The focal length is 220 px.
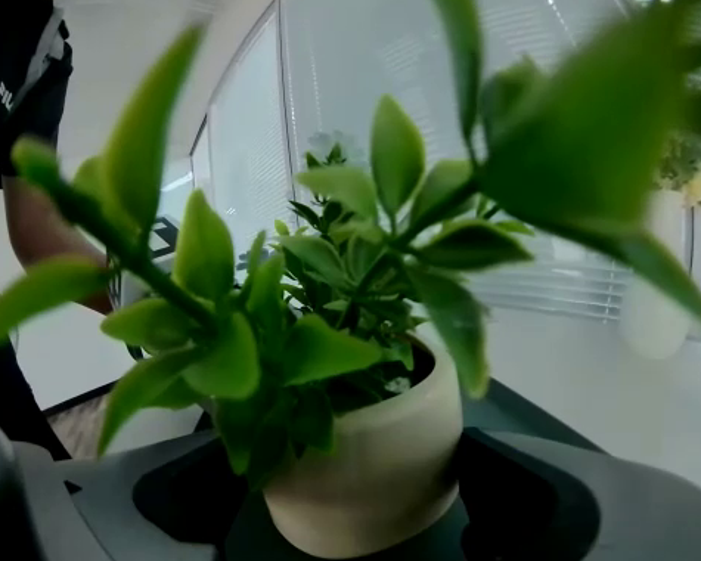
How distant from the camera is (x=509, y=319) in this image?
1.257 ft

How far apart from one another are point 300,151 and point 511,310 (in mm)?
858

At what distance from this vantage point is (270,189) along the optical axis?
3.169 feet

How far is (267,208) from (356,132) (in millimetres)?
571

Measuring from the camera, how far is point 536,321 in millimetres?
355

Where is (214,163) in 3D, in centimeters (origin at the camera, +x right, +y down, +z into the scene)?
(-99.2, -89.4, 144.9)

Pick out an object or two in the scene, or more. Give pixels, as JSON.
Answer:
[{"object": "pot", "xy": [363, 468]}]

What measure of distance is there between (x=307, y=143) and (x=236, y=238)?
2.742ft

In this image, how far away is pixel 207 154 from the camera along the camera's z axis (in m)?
1.57

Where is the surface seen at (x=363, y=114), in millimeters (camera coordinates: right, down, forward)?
(35, -488, 588)

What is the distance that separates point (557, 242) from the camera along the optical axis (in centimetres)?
35.1

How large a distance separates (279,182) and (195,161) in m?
1.81

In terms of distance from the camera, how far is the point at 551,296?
14.63 inches

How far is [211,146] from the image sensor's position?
1.47 metres

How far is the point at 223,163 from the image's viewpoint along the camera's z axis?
131.7cm
